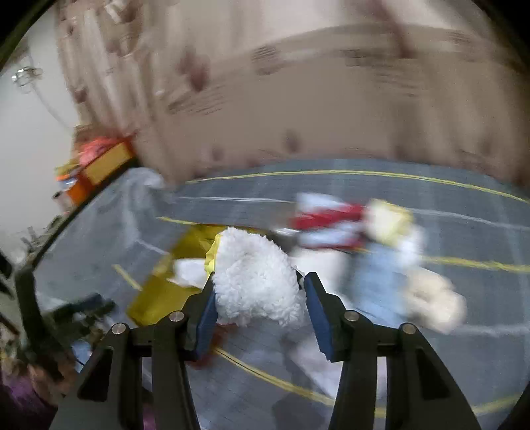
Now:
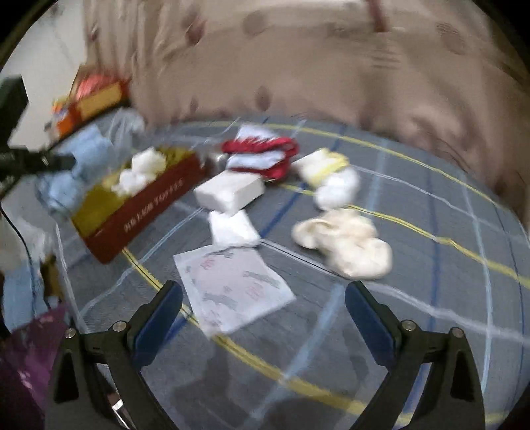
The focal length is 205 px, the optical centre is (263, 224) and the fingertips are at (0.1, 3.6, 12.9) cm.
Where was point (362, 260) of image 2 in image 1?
[450, 317]
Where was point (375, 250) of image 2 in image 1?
[455, 305]
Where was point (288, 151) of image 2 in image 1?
[357, 218]
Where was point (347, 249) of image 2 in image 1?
[439, 315]
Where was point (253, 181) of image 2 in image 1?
[337, 261]
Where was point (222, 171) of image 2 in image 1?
[296, 246]
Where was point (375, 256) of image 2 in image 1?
[456, 310]
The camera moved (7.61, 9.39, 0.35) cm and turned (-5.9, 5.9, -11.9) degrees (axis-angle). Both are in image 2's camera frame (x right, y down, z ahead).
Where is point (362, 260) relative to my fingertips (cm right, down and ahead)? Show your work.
Same point in image 1: (450, 317)
Lens distortion: too large to triangulate
Estimated depth ~ 16.6 cm
Right of the camera ~ 8.9 cm
Down from the camera ~ 3.2 cm
Offset = (right, down, depth) - fingertips = (8.9, 3.2, 16.6) - (0.1, 3.6, 12.9) = (8.8, -0.4, 3.7) cm
Between the fingers? no
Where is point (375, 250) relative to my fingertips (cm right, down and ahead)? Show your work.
Same point in image 1: (455, 305)
Lens distortion: too large to triangulate
Estimated depth ~ 17.3 cm
Right of the camera ~ 10.6 cm
Down from the camera ~ 2.5 cm
Offset = (right, down, depth) - fingertips = (10.6, 2.5, 17.3) - (0.1, 3.6, 12.9) = (10.5, -1.1, 4.4) cm
Between the fingers? no
